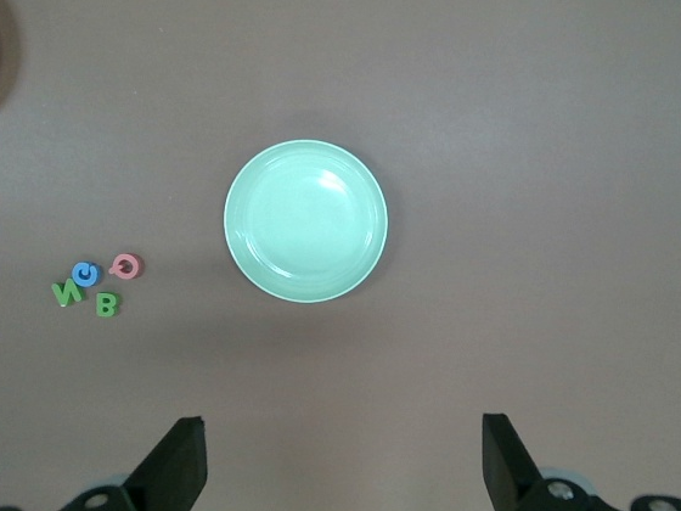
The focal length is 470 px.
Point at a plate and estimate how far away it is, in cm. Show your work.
Position in the image: (305, 217)
Opposite edges: (224, 221), (387, 221)
Span in pixels = 387 − 224 = 163 px
Physical span ≈ 19.8 cm
Distance = focal length × physical span ÷ span in pixels = 470 × 19.8 ÷ 163 = 57.1 cm
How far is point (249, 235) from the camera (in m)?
0.592
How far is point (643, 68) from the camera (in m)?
0.579
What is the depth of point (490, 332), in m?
0.622
